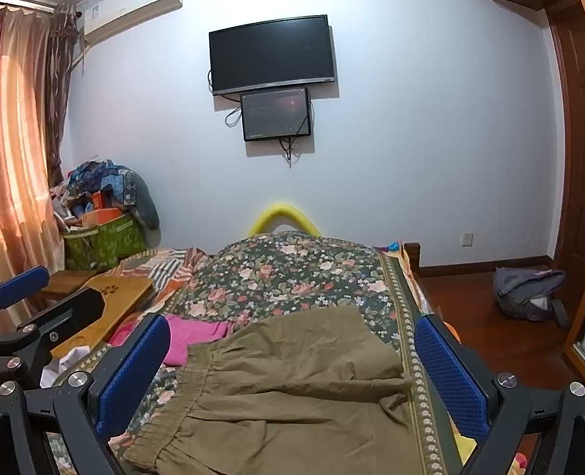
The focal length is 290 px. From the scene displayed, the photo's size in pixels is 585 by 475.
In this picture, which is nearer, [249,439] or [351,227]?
[249,439]

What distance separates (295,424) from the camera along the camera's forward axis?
32.6cm

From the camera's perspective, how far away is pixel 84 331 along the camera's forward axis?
2.320ft

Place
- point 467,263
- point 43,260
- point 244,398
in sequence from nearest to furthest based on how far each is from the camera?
point 244,398
point 43,260
point 467,263

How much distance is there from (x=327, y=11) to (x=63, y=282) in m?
2.108

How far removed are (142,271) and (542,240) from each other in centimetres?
267.6

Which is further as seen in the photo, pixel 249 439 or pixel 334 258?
pixel 334 258

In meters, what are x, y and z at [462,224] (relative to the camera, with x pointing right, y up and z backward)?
(1.142, 0.083, -1.730)

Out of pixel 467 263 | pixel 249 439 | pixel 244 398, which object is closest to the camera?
pixel 249 439

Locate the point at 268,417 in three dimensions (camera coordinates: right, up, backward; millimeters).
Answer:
(-31, -233, -326)

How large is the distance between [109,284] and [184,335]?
24.54 inches

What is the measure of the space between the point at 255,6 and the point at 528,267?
2681 mm

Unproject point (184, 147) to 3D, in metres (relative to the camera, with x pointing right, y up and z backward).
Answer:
(-0.693, 0.579, -1.740)

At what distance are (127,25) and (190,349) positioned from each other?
88.77 inches

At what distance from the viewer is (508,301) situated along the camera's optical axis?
1221mm

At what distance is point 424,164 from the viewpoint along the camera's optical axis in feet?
5.361

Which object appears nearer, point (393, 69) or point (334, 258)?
point (334, 258)

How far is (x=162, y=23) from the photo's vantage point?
1467 millimetres

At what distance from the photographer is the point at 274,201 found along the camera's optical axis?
1802mm

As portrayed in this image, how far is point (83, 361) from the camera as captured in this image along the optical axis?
46.3 cm

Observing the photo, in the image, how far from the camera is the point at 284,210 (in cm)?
179.5

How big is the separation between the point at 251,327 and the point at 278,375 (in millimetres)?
180

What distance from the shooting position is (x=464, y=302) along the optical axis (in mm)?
1509
